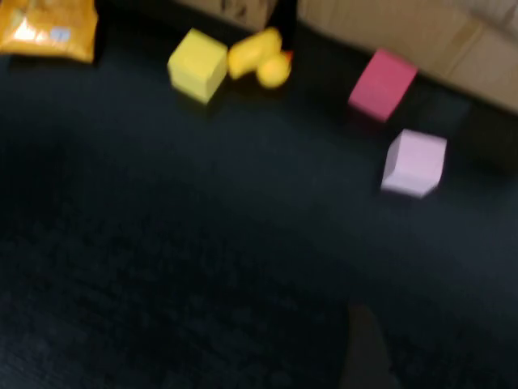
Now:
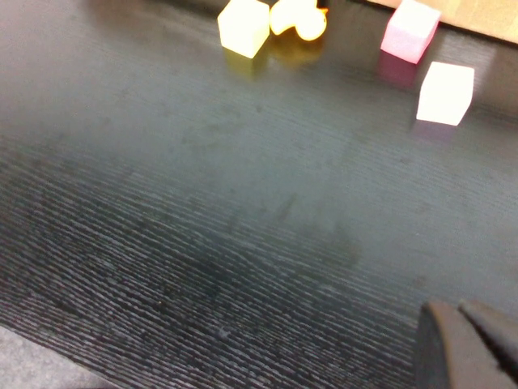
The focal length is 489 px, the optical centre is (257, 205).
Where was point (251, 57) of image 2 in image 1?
[205, 101]
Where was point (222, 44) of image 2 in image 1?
[174, 87]
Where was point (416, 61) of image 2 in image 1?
[385, 120]
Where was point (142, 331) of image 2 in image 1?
out of view
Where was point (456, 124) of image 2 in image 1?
[421, 196]
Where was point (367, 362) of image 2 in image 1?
out of view
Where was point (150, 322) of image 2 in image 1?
out of view
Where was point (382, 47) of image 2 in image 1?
[349, 102]
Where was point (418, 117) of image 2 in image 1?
[382, 187]
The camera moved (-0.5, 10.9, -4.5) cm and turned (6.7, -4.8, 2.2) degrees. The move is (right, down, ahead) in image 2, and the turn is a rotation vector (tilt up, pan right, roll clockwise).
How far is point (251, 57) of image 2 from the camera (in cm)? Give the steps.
In image 1: (205, 101)
Lens distortion: small
Corrected for the turn = (205, 101) rotated by (-6.7, 4.8, -2.2) degrees = (244, 161)
Shift in y = 161 − 57 = 104 px
Pixels from centre = 161 − 205 = -44 px
Depth = (focal length × move down − pixels from centre × move ahead) ÷ shift = (489 × 10.9 − (-44) × (-4.5)) ÷ 104 = (5330.1 − 198) ÷ 104 = 5132.1 ÷ 104 = 49.3 cm
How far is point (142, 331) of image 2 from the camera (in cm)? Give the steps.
In image 1: out of view, so can't triangulate
Estimated depth ≈ 37.8 cm
